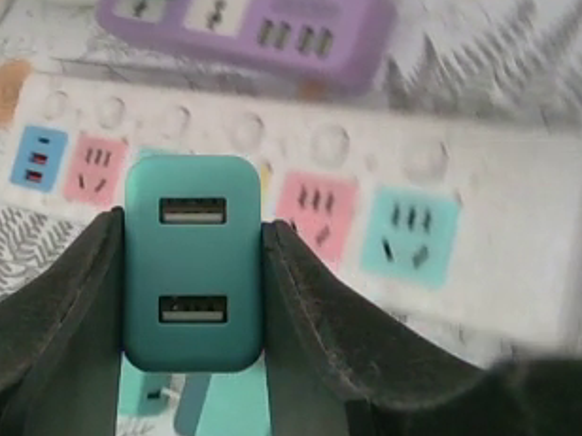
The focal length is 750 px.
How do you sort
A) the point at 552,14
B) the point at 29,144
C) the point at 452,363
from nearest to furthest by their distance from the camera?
the point at 452,363 → the point at 552,14 → the point at 29,144

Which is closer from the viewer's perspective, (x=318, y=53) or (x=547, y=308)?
(x=547, y=308)

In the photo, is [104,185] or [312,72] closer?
[312,72]

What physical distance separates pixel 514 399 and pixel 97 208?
351 millimetres

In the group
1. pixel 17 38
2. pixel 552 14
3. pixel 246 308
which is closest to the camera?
pixel 246 308

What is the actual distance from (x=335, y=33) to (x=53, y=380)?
0.924 feet

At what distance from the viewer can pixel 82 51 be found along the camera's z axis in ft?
1.429

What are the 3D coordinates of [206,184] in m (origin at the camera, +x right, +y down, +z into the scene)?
(-0.016, -0.006, 0.139)

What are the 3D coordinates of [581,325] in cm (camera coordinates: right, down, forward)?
(10.7, 3.9, 29.7)

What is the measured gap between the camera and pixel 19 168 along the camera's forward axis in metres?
0.400

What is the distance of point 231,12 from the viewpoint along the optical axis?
0.355 metres

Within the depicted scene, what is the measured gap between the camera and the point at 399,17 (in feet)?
1.151

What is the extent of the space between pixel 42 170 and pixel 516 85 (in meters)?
0.242

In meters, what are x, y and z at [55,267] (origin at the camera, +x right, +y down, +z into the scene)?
(-0.035, 0.007, 0.110)

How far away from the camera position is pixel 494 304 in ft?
0.928

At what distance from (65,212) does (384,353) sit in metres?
0.323

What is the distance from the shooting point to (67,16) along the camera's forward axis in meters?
0.447

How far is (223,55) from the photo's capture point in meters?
0.365

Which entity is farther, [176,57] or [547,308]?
[176,57]

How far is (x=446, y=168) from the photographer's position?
298 mm

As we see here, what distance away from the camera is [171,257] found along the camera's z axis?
0.445 feet

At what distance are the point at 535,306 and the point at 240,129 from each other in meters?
0.145
